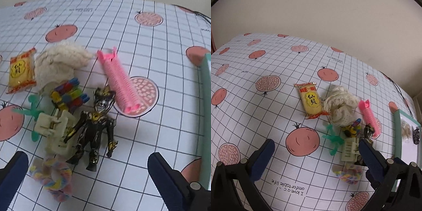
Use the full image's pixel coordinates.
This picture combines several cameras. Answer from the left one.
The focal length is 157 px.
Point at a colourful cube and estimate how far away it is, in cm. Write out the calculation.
Pixel: (70, 94)
Endpoints: (54, 105), (80, 88)
Size in the image = √((80 - 54)² + (105 - 88)²) = 31 px
Actual size ≈ 3.7 cm
Distance from the camera = focal length × actual size / size in the image = 157 × 3.7 / 31 = 18.7 cm
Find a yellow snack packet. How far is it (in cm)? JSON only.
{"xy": [22, 70], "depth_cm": 22.6}
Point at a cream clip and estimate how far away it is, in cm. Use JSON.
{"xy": [54, 130], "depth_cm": 15.3}
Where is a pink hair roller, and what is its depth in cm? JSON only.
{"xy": [119, 80], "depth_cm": 19.0}
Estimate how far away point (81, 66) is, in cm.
22.4
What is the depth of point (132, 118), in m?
0.19
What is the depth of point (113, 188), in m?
0.15
